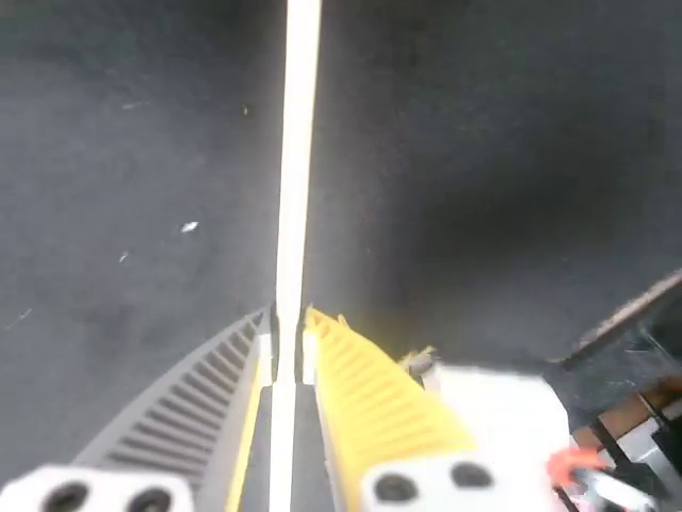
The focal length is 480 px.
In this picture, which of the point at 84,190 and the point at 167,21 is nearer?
the point at 167,21

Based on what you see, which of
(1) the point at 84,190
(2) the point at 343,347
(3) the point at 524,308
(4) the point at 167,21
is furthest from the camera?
(3) the point at 524,308

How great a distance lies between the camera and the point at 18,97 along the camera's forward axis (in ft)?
0.47

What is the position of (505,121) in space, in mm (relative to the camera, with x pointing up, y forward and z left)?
(40, 154, -56)

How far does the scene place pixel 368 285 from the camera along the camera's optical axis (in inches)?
7.19

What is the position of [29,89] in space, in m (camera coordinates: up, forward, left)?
(0.047, 0.142, 0.087)

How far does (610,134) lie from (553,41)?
0.04 meters

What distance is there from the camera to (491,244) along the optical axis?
176 mm

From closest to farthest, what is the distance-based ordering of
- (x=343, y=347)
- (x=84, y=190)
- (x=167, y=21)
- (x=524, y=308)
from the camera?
(x=343, y=347) → (x=167, y=21) → (x=84, y=190) → (x=524, y=308)

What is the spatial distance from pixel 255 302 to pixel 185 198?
1.85 inches

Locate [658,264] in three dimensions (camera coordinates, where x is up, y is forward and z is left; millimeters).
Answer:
(-6, 183, -124)

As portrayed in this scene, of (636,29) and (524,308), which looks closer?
(636,29)

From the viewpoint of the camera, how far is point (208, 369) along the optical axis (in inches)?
4.04

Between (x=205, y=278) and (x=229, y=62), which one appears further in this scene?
(x=205, y=278)

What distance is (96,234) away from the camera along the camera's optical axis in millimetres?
167

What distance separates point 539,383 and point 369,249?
9.5 centimetres

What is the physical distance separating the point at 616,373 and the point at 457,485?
0.17m

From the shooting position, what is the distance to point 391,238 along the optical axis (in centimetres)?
17.4

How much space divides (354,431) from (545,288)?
12.8 centimetres

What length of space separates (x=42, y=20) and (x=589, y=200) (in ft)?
0.59

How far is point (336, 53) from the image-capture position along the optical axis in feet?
0.47

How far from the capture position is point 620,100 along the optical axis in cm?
15.2

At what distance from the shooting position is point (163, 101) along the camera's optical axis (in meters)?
0.15
